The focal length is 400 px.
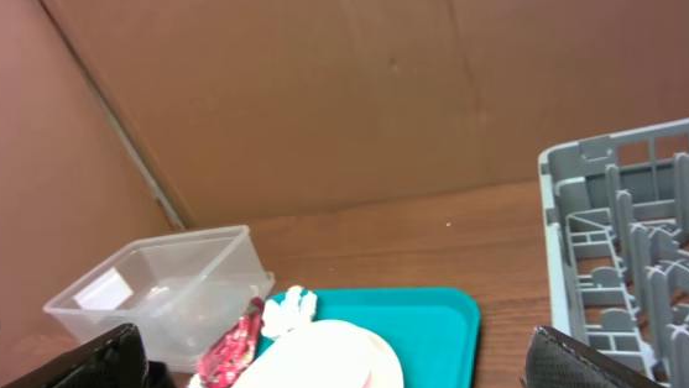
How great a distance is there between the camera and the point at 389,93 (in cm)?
63.0

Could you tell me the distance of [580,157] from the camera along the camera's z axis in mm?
439

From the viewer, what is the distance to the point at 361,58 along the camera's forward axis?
62.0 cm

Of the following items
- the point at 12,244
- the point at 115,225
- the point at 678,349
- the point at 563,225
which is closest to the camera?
the point at 678,349

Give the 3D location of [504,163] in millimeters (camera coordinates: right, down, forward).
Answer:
(241, -46, 614)

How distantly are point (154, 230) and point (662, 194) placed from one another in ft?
3.565

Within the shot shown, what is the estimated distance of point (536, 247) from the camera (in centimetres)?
46.6

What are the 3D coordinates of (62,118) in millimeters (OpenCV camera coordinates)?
(-658, -178, 914)

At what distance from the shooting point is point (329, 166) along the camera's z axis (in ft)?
2.467

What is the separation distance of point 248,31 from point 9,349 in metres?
0.774

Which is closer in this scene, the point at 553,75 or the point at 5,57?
the point at 553,75

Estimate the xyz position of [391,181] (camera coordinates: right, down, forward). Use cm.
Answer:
(8.2, -2.3, 71.2)

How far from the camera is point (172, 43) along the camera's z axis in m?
0.764

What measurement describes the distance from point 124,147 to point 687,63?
1116mm

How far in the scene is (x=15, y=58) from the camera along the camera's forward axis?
845mm

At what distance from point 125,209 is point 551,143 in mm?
979

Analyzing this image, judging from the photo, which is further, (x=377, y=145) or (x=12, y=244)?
(x=12, y=244)

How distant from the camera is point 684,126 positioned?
1.289 feet

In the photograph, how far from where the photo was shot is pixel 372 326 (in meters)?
0.445

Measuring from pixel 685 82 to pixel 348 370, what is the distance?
1.658ft

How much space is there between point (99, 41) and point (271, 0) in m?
0.463

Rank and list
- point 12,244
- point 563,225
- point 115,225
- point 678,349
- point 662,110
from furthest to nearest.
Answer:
1. point 115,225
2. point 12,244
3. point 662,110
4. point 563,225
5. point 678,349

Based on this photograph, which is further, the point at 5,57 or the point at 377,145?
the point at 5,57
